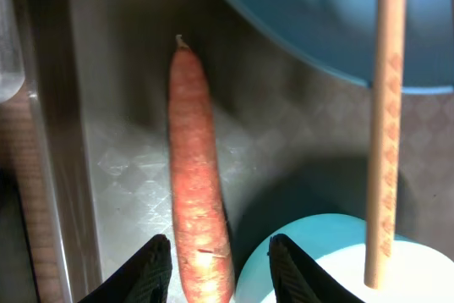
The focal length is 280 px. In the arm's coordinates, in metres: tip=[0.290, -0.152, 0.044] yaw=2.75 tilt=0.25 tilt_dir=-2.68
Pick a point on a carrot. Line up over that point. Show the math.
Carrot: at (201, 236)
Going straight down, the gripper lands at: (204, 209)
Offset right in the image ≈ -0.002 m
Offset up in the image ≈ -0.013 m
Image right, in the arm's axes = (cos(yaw), sin(yaw)) = (cos(2.75), sin(2.75)) = (-0.924, 0.382)
Image up, in the arm's axes = (-sin(yaw), cos(yaw)) = (-0.382, -0.924)
Move = offset right · image right + offset up · image up = -0.002 · (-0.924, 0.382) + (-0.013) · (-0.382, -0.924) = (0.007, 0.011) m
Target = tip + move = (0.290, -0.152) + (0.007, 0.011) = (0.297, -0.141) m
Length of the move = √(0.007² + 0.011²) = 0.013 m
Lined up before moving (within 0.02 m)? 0.013 < 0.02, so yes
